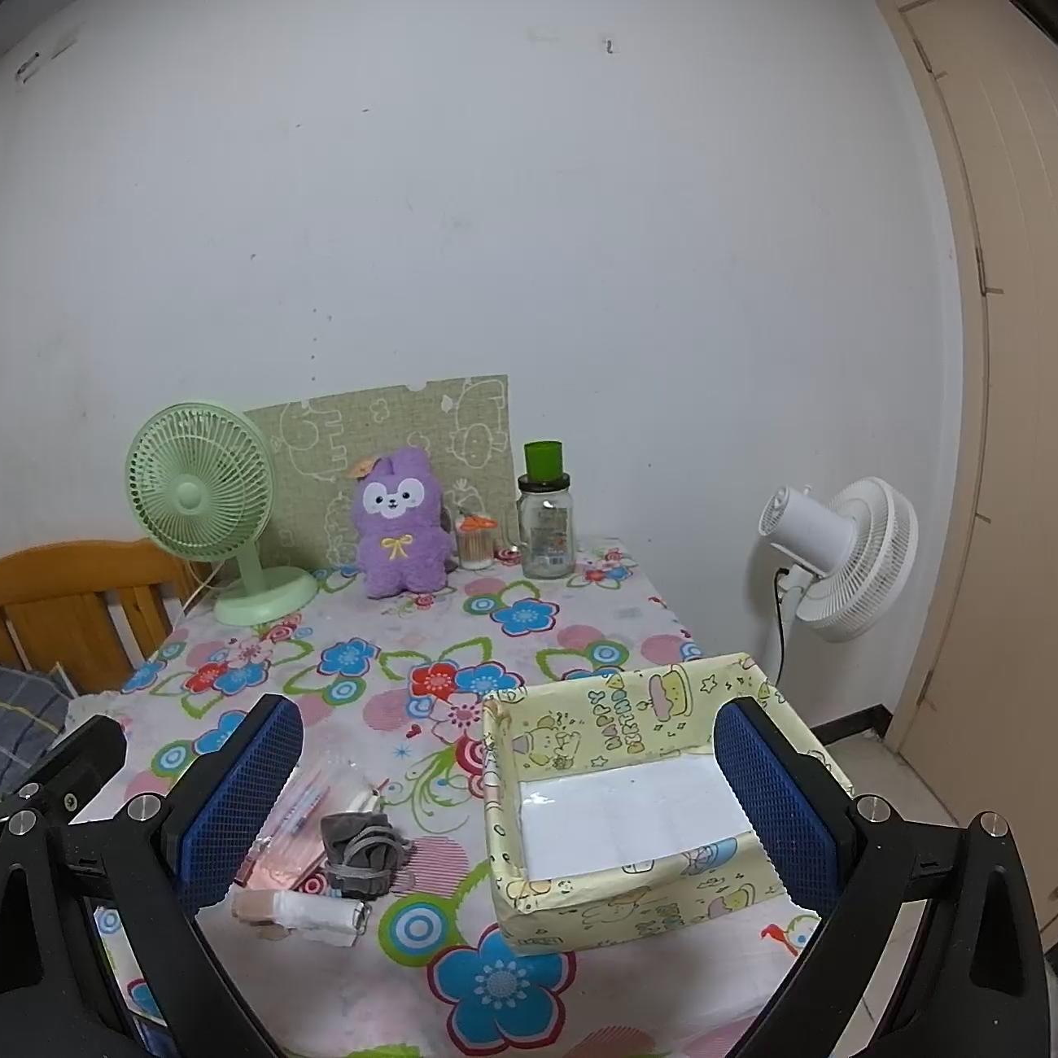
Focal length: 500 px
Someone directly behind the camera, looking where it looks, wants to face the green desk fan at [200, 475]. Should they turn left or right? left
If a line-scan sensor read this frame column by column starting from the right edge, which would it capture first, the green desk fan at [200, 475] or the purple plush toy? the purple plush toy
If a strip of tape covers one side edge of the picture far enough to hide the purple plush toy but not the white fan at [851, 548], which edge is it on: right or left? left
